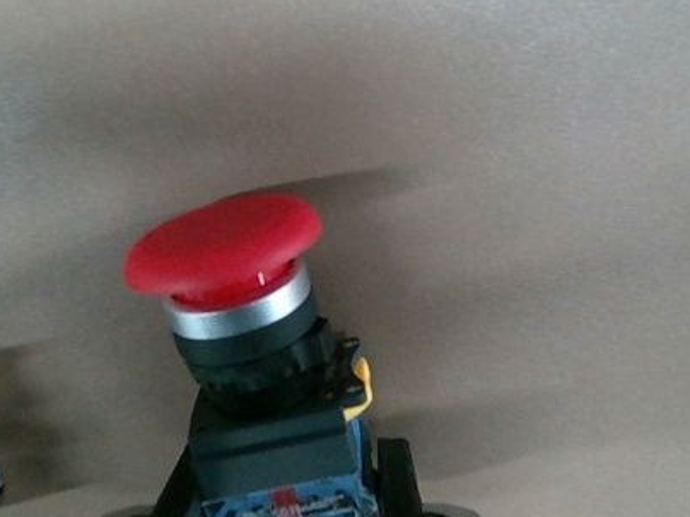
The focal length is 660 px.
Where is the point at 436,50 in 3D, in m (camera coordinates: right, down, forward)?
(0.019, -0.044, 0.136)

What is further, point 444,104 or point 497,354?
point 497,354

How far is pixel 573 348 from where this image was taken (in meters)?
0.159

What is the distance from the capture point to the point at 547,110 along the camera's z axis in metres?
0.140

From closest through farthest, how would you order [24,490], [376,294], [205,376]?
[205,376]
[376,294]
[24,490]

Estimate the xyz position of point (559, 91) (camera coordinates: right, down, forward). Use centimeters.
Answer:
(4.5, -3.6, 13.9)

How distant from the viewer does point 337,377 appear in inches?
5.46

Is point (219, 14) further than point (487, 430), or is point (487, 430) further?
point (487, 430)

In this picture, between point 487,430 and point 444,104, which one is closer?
point 444,104

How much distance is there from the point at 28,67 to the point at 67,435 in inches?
3.63

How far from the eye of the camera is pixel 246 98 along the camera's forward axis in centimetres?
14.0

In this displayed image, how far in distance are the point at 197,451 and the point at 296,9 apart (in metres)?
0.092

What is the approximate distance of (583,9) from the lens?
133 mm

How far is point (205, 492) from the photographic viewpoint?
134 mm

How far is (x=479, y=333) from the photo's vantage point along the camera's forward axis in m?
0.158

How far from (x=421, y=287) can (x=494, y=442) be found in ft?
0.153

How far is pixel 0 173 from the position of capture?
14.6 cm

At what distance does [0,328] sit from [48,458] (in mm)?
38

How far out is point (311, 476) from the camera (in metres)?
0.134

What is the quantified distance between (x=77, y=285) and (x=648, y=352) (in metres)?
0.137

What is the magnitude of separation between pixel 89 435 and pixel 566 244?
0.417 feet

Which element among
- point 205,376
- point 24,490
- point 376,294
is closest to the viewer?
point 205,376

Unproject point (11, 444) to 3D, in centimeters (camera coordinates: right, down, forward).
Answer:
(-8.7, 4.8, 17.2)
